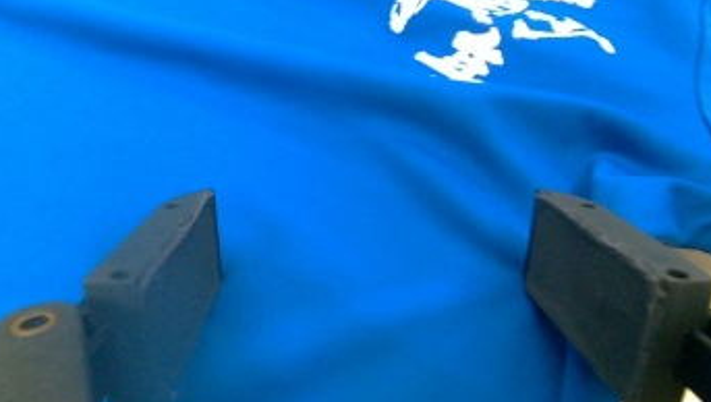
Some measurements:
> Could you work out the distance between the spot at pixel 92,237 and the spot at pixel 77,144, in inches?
Approx. 1.2 inches
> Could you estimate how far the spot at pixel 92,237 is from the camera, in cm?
Approx. 10.9 centimeters
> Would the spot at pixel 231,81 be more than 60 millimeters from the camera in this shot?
Yes
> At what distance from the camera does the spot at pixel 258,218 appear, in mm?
Approx. 119 millimeters
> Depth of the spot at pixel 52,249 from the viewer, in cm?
Approx. 10.4 centimeters
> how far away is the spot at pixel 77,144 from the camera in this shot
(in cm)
Approx. 12.0 centimeters
